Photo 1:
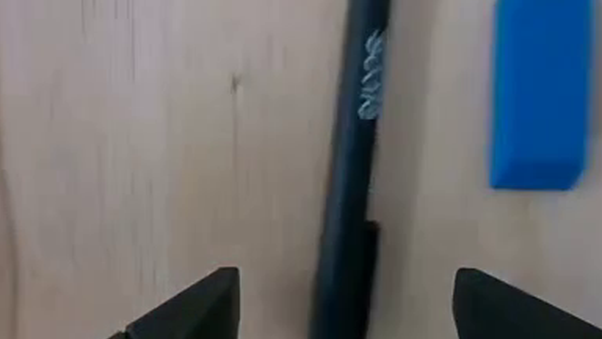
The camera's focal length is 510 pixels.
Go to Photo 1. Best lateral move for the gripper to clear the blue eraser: left.
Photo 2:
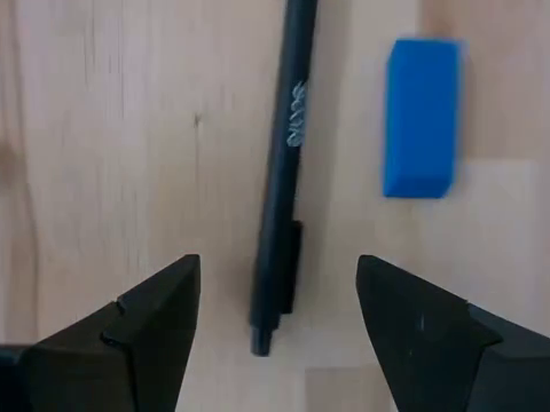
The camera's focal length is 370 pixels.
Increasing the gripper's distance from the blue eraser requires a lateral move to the left.
